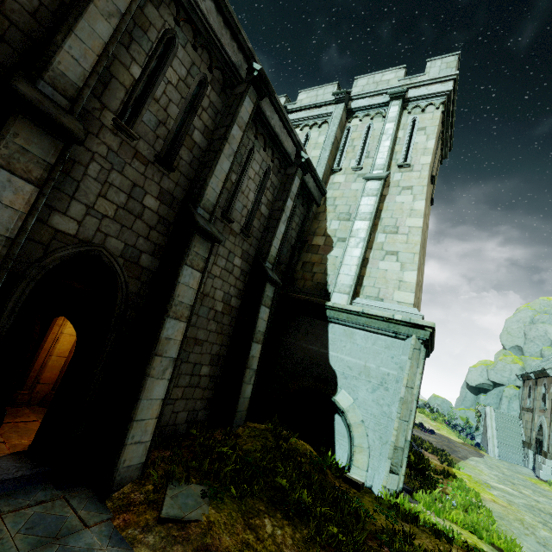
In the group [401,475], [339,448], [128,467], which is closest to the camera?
[128,467]

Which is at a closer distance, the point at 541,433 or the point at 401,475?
the point at 401,475

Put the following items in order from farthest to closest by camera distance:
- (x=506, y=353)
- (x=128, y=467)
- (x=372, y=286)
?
(x=506, y=353) > (x=372, y=286) > (x=128, y=467)

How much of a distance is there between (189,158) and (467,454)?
25806mm

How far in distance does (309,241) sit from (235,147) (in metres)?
5.60

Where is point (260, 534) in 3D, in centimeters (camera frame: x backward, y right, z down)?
(-468, -27, 438)

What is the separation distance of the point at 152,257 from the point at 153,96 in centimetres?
330

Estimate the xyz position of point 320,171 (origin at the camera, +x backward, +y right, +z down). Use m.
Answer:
(-12.48, 2.01, -4.74)

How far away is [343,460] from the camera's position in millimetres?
8375

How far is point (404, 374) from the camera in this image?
7945 mm

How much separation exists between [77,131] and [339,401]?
29.7ft

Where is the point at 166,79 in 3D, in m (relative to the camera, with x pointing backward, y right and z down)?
(-5.85, -2.31, -4.16)

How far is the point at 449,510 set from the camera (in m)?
7.79

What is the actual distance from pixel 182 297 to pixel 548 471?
26681 mm

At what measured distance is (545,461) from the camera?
1858cm

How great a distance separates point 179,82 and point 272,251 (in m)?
5.09

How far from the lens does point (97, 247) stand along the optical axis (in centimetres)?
504

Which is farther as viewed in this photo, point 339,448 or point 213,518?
point 339,448

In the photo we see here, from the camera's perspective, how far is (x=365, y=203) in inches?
424

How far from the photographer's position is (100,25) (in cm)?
433

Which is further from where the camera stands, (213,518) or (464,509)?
(464,509)

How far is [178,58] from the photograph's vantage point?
6012 millimetres

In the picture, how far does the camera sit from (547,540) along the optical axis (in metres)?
8.16
